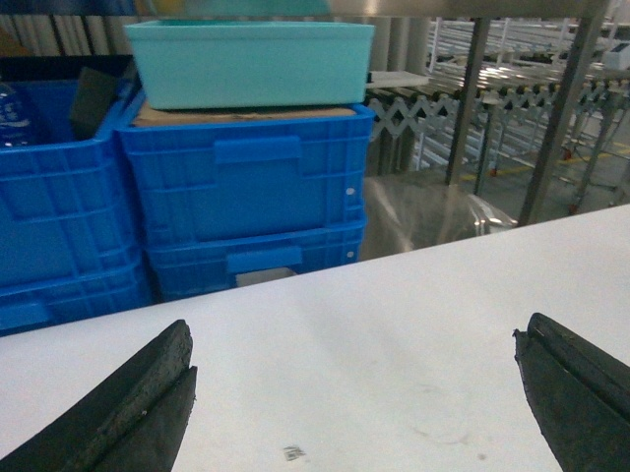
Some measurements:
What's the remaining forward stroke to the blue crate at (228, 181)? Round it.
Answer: 40 centimeters
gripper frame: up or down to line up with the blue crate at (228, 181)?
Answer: down
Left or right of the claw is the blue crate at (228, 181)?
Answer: left
